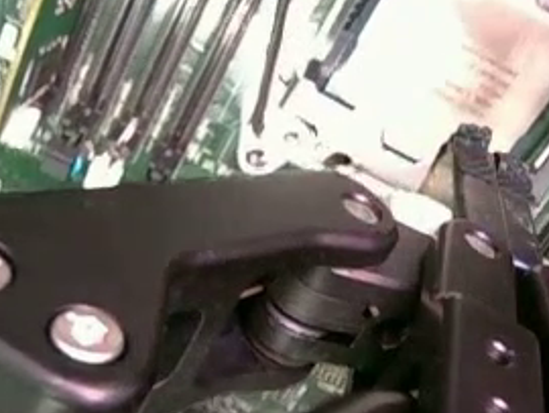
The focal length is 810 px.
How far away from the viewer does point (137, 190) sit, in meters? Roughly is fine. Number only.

0.10

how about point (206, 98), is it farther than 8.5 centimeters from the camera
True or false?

true

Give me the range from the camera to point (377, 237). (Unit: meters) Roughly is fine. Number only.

0.11

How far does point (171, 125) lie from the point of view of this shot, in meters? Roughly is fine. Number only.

0.20

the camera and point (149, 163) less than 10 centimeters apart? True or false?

false

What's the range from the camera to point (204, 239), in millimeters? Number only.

93

